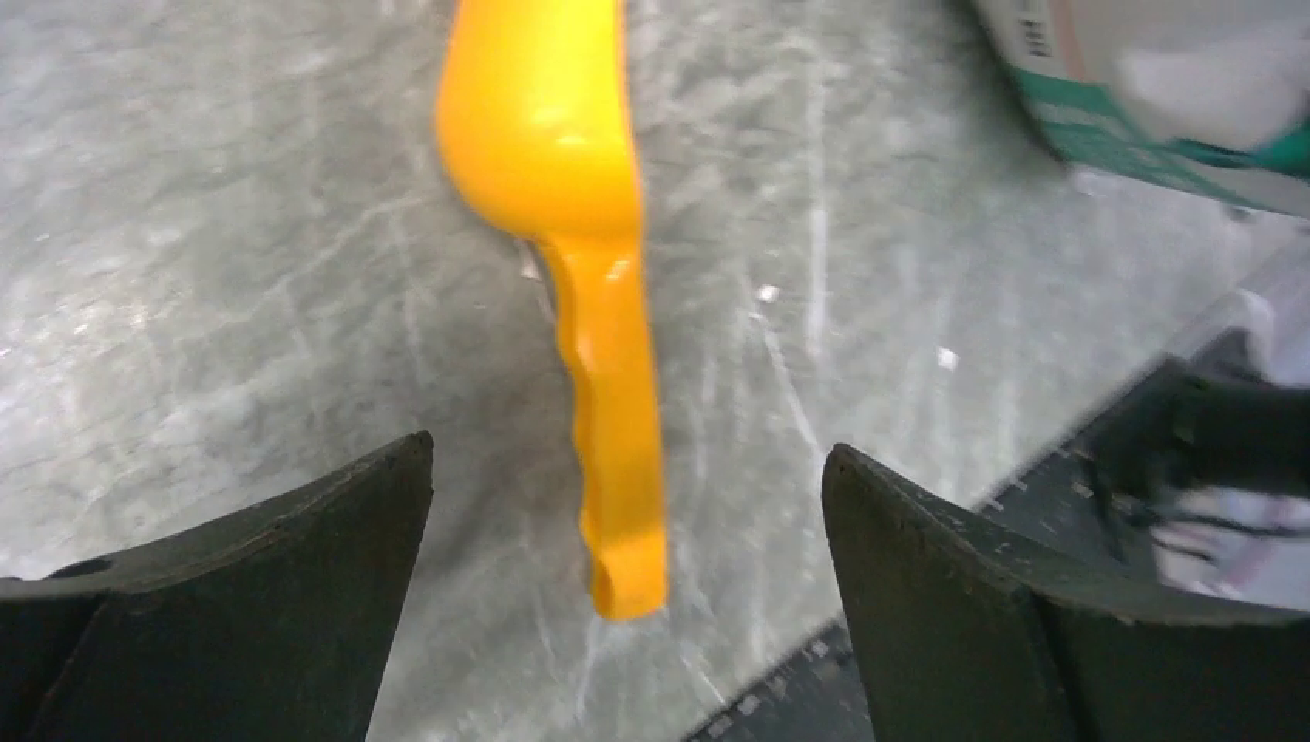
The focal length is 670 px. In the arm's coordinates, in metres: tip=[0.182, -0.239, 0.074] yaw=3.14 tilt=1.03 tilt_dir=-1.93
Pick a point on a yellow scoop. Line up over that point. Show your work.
Yellow scoop: pixel (533, 138)
Spot straight below the gripper: (525, 439)
Error right in the picture ≈ -0.018 m
Error up in the picture ≈ 0.073 m
Picture right, in the arm's axes = (cos(yaw), sin(yaw)) = (cos(3.14), sin(3.14)) = (-1.000, 0.002)
Picture up, in the arm's axes = (-sin(yaw), cos(yaw)) = (-0.002, -1.000)
Move = error right · picture right + error up · picture up = -0.018 · (-1.000, 0.002) + 0.073 · (-0.002, -1.000) = (0.018, -0.073) m
Goal = tip + move = (0.182, -0.239) + (0.018, -0.073) = (0.200, -0.312) m
Distance to move = √(0.018² + (-0.073)²) = 0.075 m
Lined up to begin with (within 0.02 m)? 0.075 ≥ 0.02, so no
